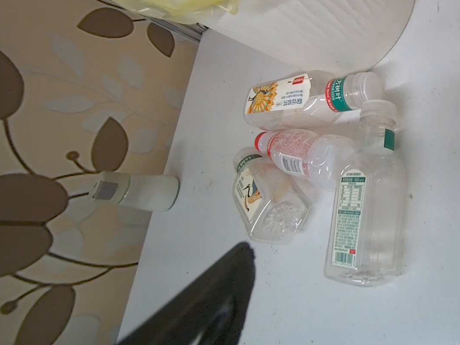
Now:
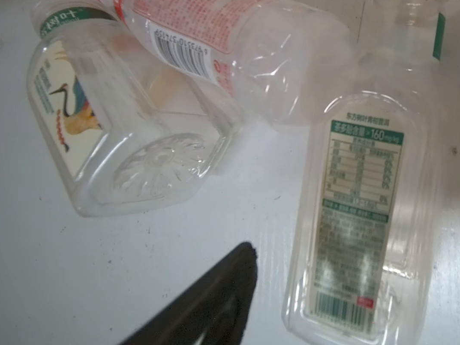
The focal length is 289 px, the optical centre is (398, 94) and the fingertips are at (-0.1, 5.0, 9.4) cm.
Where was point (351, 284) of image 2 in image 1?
[347, 245]
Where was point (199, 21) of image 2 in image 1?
[298, 149]
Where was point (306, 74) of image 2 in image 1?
[334, 162]
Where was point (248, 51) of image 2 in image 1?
[314, 156]
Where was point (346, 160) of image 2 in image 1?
[346, 192]
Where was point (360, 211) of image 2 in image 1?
[350, 212]
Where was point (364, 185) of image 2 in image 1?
[352, 200]
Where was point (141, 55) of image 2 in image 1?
[275, 170]
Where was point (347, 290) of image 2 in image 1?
[346, 247]
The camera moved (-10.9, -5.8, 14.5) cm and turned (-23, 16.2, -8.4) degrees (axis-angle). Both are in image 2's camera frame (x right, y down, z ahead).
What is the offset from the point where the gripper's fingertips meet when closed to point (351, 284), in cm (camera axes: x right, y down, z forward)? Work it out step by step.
Same point in image 1: (347, 245)
Lens distortion: small
Without the rotation = (347, 245) rotated by (23, -16.2, 8.4) degrees = (253, 110)
Shift in y = 110 - 284 = -174 px
Pixels from centre = 110 - 94 = 16 px
Depth = (focal length * move down - pixels from centre * move ahead) / shift = (289 * (-5.8) - 16 * 14.5) / (-174) = (-1676.2 - 232) / (-174) = -1908.2 / (-174) = 11.0 cm
Right of the camera: about -1.8 cm
Down from the camera: about 6.8 cm
From the fingertips = (right, down, depth) - fingertips = (-1.8, 6.8, 11.0) - (-0.1, 5.0, 9.4) = (-1.7, 1.8, 1.6) cm
Between the fingers? no
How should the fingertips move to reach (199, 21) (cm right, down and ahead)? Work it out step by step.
Same point in image 1: (298, 149)
Lens distortion: small, but non-square pixels can throw off triangulation
Depth: about 13.2 cm
Right of the camera: about -9.2 cm
Down from the camera: about -3.2 cm
From the fingertips = (right, down, depth) - fingertips = (-9.2, -3.2, 13.2) - (-0.1, 5.0, 9.4) = (-9.1, -8.2, 3.8) cm
Between the fingers? no
